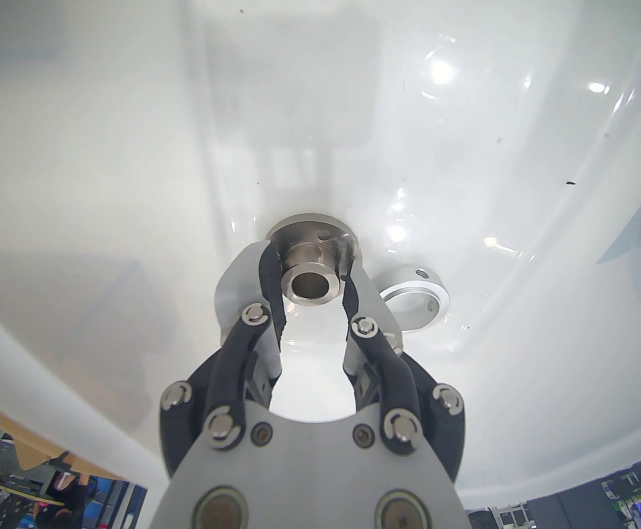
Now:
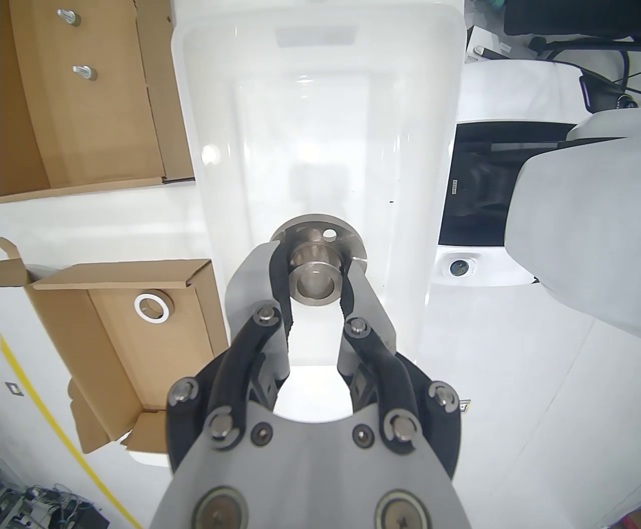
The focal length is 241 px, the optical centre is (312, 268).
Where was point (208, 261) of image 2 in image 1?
[126, 269]
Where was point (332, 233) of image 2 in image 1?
moved
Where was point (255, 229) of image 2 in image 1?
[228, 209]
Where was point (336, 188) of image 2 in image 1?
[456, 128]
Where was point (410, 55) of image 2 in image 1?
out of view
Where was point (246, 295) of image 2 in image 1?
moved
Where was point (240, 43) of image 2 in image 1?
out of view
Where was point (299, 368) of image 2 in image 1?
[298, 404]
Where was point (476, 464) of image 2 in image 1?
hidden
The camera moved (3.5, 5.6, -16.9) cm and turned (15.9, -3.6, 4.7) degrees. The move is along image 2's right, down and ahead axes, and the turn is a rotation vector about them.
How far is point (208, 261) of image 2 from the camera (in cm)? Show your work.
Same point in image 1: (126, 269)
Lens distortion: too large to triangulate
Estimated depth ≈ 30.6 cm
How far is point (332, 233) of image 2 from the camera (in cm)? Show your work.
Same point in image 1: it moved, so can't triangulate
Estimated depth ≈ 13.3 cm
